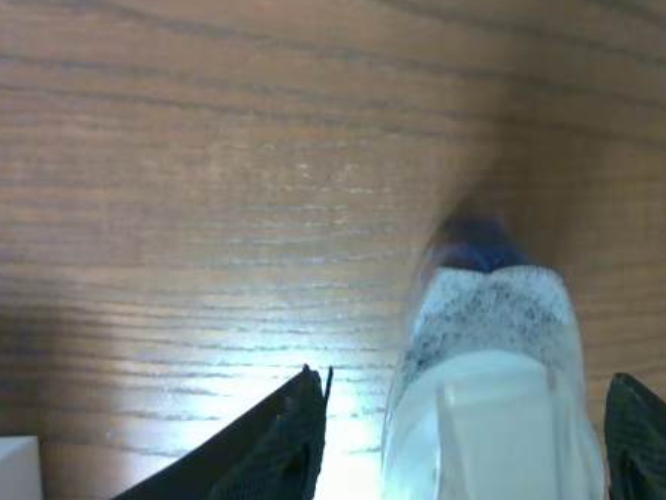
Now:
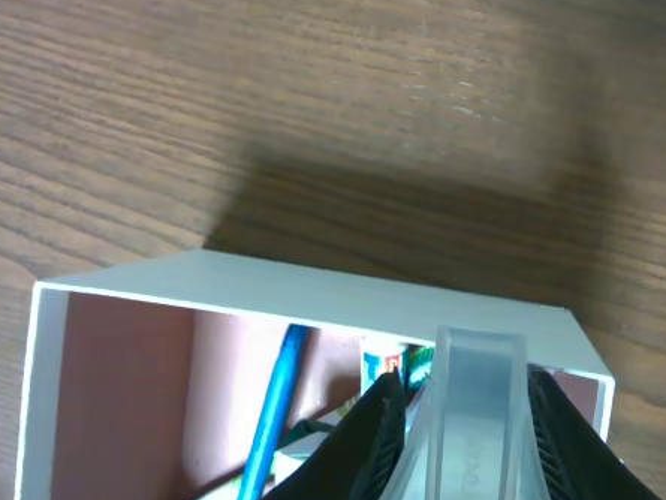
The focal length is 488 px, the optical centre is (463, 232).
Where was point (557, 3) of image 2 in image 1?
out of view
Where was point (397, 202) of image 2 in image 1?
out of view
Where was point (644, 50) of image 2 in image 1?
[44, 121]
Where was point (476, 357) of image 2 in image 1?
moved
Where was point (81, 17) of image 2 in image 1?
out of view
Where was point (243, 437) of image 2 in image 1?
out of view
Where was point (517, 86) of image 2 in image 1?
out of view
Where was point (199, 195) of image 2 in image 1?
out of view
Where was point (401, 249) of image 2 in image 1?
out of view
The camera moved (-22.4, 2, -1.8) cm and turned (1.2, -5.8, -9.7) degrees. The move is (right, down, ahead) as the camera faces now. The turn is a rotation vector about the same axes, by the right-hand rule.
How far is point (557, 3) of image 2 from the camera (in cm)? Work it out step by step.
In image 1: out of view, so can't triangulate
Depth by eye ~ 22.9 cm
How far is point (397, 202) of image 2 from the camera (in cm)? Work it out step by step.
In image 1: out of view, so can't triangulate
Depth by eye ~ 24.1 cm
